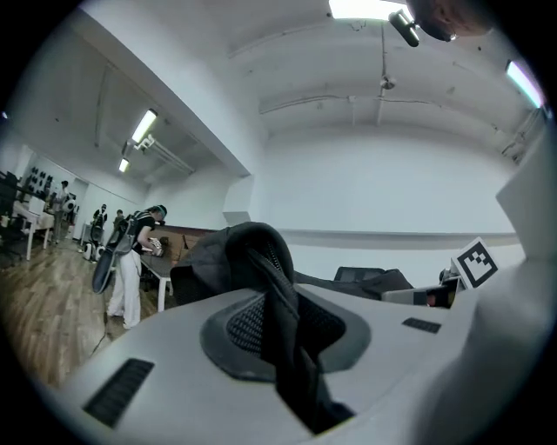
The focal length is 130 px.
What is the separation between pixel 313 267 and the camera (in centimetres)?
124.5

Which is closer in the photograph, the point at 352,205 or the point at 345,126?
the point at 352,205

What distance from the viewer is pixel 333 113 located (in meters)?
1.376

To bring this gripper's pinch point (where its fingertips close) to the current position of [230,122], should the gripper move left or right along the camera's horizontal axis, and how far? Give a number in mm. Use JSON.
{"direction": "left", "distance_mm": 499}

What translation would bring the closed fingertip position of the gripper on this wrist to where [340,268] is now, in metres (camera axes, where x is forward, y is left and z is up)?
(0.608, -0.367, -0.230)

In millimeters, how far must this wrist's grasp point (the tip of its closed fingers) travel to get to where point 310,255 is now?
1265

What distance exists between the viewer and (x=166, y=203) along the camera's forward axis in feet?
8.461

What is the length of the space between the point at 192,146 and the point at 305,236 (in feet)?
8.775

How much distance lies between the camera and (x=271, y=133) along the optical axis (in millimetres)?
1856

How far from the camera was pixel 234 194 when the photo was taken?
1.511 metres

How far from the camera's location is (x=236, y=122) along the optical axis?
1.185m

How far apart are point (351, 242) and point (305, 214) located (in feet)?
1.748

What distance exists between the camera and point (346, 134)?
140.5 centimetres

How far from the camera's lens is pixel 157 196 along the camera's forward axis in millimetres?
2979

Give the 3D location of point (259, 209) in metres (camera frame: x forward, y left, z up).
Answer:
(1.516, 0.216, 0.142)

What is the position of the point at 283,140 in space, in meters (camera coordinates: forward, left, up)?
(1.745, -0.074, 1.191)

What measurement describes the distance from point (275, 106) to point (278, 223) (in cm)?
157.1

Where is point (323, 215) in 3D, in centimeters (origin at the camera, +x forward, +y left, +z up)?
(123.4, -43.9, 5.9)

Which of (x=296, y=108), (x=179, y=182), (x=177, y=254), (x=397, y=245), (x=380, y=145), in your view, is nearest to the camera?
(x=397, y=245)

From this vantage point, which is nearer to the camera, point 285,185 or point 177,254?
point 285,185

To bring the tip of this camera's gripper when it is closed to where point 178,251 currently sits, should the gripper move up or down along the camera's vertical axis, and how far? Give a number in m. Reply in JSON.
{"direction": "down", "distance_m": 0.483}

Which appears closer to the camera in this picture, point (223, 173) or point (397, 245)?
point (397, 245)

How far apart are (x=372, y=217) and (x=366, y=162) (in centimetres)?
64.1

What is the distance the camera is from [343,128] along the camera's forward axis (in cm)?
145.0

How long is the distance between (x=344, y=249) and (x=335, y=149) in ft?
3.875

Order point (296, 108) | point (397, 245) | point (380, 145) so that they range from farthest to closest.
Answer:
point (296, 108) → point (380, 145) → point (397, 245)

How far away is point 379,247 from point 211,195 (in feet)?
7.739
